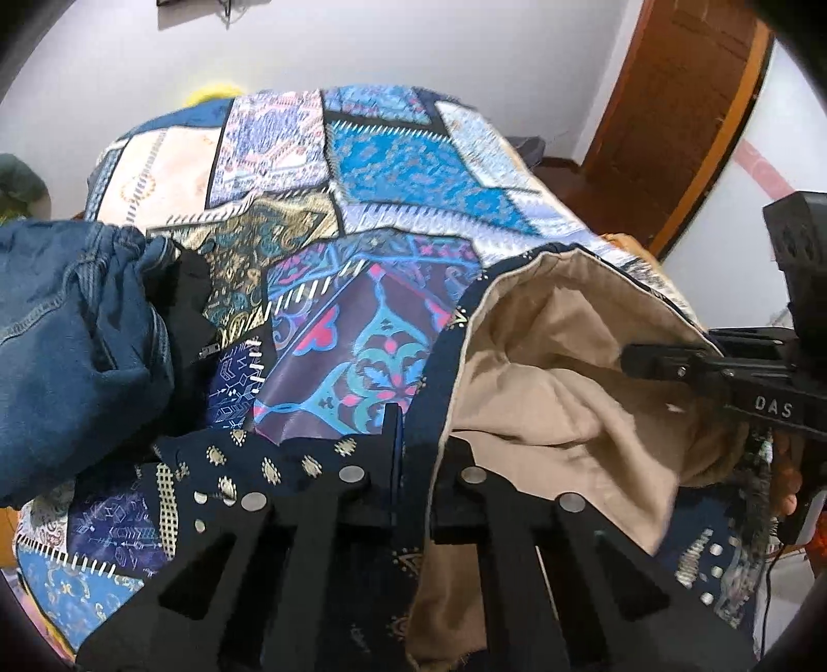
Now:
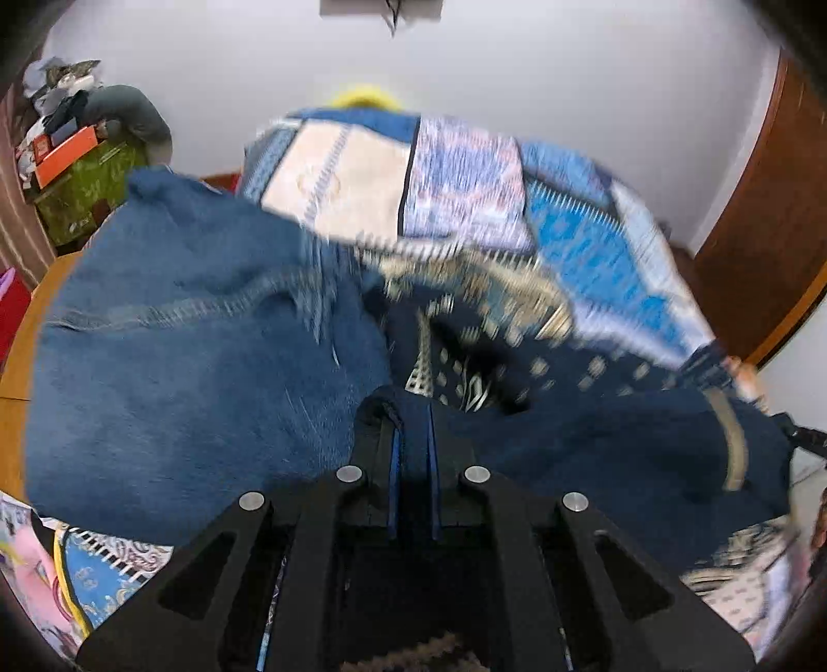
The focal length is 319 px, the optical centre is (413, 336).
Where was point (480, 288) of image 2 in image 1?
[256, 227]
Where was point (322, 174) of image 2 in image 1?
[140, 179]
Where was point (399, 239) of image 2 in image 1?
[205, 211]
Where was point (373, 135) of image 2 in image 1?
[186, 130]
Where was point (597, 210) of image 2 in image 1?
[414, 129]
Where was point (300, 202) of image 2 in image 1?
[123, 210]
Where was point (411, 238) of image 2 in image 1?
[215, 207]
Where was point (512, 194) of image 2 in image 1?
[312, 138]
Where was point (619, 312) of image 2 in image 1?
[436, 212]
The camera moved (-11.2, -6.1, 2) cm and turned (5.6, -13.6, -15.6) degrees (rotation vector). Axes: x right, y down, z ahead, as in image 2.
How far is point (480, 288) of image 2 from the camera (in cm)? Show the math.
Match in image 1: (256, 227)
Lens distortion: too large to triangulate
Estimated depth ≈ 28.1 cm
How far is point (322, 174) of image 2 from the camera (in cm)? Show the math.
Match in image 1: (140, 179)
Lens distortion: too large to triangulate
Estimated depth ≈ 33.1 cm
